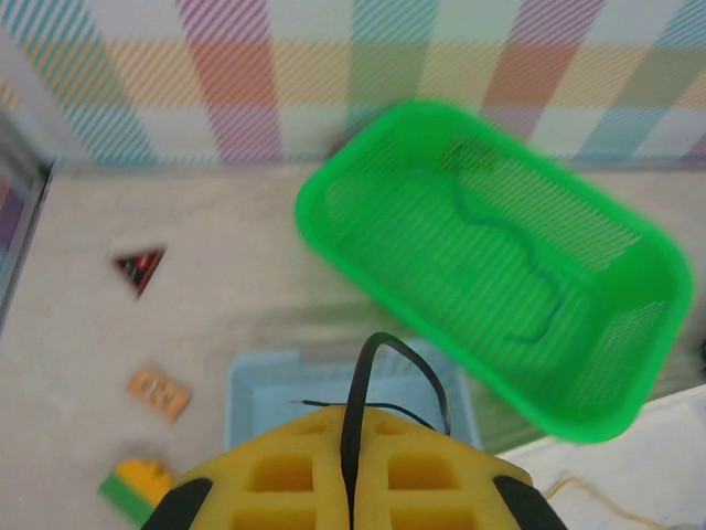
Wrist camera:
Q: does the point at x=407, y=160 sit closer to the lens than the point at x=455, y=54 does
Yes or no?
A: No.
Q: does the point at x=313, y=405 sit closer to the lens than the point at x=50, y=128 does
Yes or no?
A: Yes.
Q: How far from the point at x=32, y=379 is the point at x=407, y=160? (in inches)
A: 19.6 inches.
